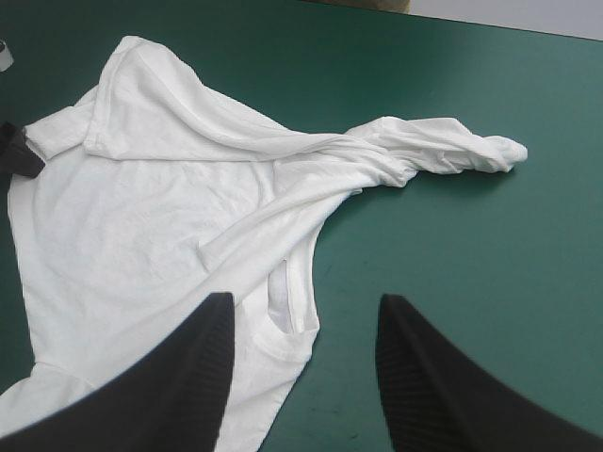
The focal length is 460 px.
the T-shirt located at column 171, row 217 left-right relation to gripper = Left
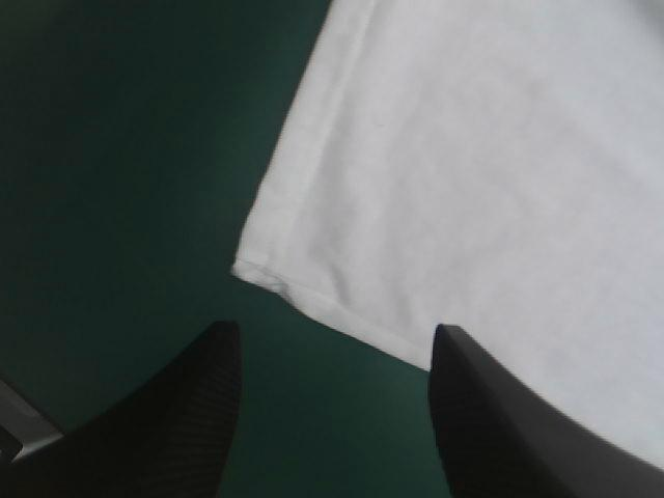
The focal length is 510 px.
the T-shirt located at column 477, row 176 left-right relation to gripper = Right
